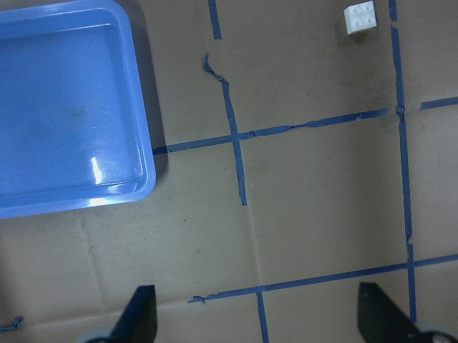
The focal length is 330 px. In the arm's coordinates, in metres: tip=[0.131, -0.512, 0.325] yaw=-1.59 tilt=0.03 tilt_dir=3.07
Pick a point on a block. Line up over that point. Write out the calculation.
Block: at (360, 16)
Where the gripper would land: (239, 183)
Gap right in the image ≈ 0.156 m
Gap up in the image ≈ 0.222 m
Image right, in the arm's axes = (cos(yaw), sin(yaw)) = (cos(-1.59), sin(-1.59)) = (-0.019, -1.000)
Image up, in the arm's axes = (-sin(yaw), cos(yaw)) = (1.000, -0.019)
Move = gap right × image right + gap up × image up = 0.156 × (-0.019, -1.000) + 0.222 × (1.000, -0.019) = (0.219, -0.160) m
New position = tip + move = (0.131, -0.512) + (0.219, -0.160) = (0.350, -0.672) m
Distance to move = √(0.219² + (-0.160)²) = 0.271 m
Lined up before moving (within 0.02 m)? 0.271 ≥ 0.02, so no
